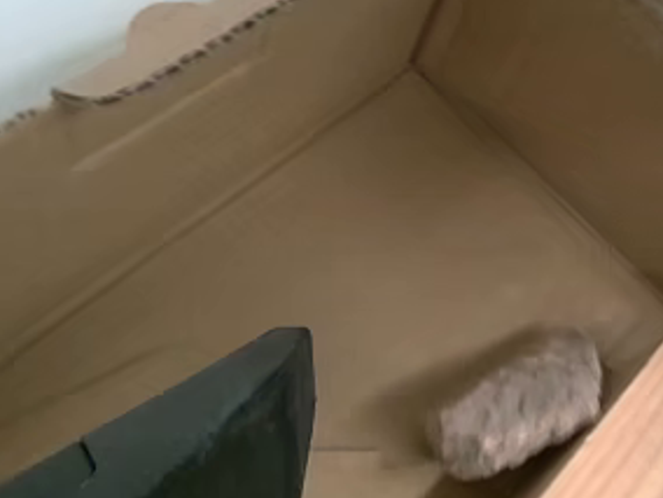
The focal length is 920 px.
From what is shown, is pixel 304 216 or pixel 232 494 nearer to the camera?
pixel 232 494

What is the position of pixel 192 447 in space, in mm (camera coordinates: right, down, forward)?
(-11, 16, 75)

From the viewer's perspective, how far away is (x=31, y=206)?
0.748ft

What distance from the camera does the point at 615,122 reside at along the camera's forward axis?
11.50 inches

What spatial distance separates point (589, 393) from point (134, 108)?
0.489 feet

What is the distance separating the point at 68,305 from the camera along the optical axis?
0.953ft

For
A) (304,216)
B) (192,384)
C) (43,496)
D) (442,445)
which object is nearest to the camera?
(43,496)

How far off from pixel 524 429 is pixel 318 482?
6.6 centimetres

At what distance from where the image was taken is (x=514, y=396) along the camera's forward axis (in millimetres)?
263

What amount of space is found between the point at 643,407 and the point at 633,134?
0.291ft

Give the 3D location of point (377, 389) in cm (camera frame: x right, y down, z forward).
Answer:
(1.5, 4.5, 29.6)

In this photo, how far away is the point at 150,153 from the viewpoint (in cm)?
25.1

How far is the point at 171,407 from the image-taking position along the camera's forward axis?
0.084 m

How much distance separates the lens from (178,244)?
308mm

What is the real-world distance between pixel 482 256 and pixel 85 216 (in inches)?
5.45

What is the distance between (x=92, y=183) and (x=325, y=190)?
0.336 feet

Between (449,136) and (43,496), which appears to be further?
(449,136)

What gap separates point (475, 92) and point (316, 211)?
0.077m

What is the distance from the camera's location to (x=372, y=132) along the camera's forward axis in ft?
1.115

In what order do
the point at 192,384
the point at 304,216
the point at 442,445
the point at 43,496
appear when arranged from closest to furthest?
the point at 43,496 → the point at 192,384 → the point at 442,445 → the point at 304,216

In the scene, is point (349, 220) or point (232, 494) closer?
point (232, 494)

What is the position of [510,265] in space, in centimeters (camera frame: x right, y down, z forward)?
(6.4, 0.6, 32.5)

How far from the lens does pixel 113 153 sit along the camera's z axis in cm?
23.6
